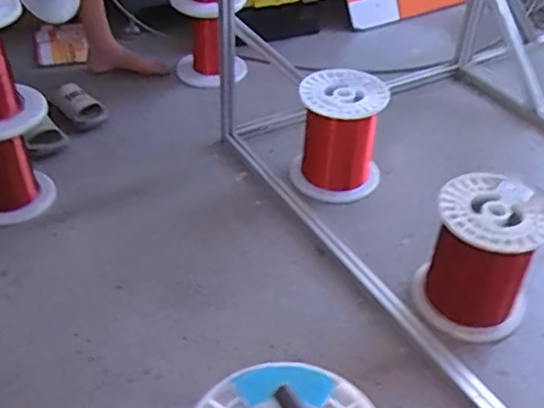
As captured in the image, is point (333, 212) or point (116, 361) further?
point (333, 212)

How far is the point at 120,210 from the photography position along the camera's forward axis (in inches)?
55.29

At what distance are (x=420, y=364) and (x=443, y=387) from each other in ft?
0.169

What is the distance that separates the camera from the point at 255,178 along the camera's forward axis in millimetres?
1477

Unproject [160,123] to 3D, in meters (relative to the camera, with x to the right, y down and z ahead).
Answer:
(-0.289, -0.208, 1.605)

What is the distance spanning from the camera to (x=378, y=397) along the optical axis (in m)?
1.025

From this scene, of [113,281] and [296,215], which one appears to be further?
[296,215]

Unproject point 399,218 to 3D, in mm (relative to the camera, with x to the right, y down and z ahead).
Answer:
(282, 32, 1384)

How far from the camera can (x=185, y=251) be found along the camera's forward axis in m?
1.314

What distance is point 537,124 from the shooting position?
1760 mm

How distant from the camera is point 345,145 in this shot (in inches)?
53.66

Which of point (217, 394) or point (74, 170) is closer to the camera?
point (217, 394)

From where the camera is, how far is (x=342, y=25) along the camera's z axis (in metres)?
2.078

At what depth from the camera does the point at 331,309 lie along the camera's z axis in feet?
3.787

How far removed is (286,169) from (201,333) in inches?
20.92

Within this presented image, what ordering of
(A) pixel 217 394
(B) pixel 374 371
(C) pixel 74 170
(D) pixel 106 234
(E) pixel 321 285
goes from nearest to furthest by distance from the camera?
(A) pixel 217 394 < (B) pixel 374 371 < (E) pixel 321 285 < (D) pixel 106 234 < (C) pixel 74 170

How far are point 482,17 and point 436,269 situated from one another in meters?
0.990

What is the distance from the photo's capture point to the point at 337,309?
3.793 ft

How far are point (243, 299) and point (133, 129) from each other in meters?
0.627

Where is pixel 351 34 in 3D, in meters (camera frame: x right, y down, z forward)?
(0.256, -0.550, 2.017)

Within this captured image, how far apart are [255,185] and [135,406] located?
613mm

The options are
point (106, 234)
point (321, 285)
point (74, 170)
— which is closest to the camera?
point (321, 285)

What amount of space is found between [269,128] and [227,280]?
1.742ft
